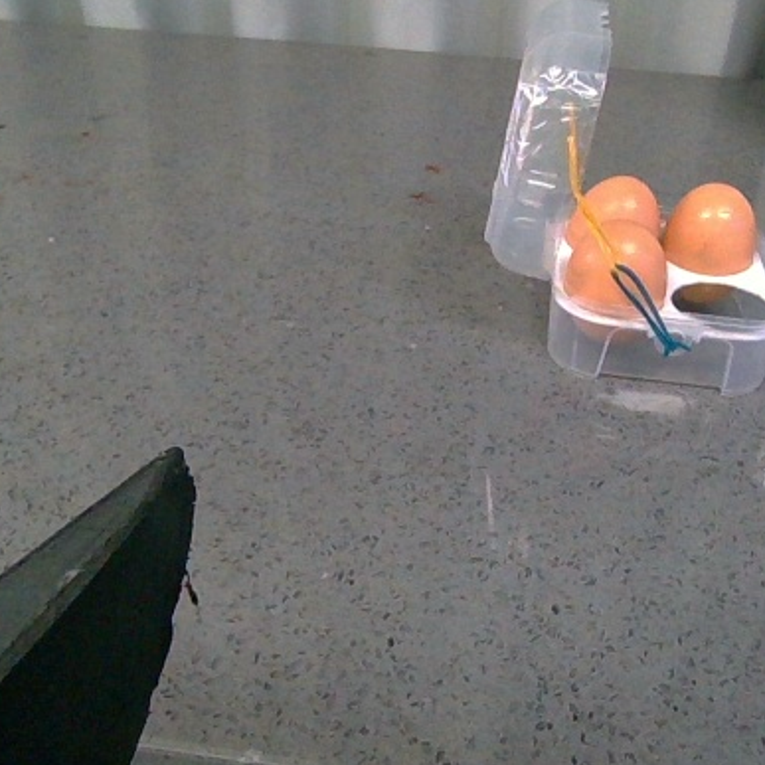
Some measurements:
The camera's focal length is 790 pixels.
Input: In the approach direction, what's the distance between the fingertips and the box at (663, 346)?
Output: about 18.5 cm
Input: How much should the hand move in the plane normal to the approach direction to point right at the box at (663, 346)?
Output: right by 7.8 cm, down by 9.8 cm
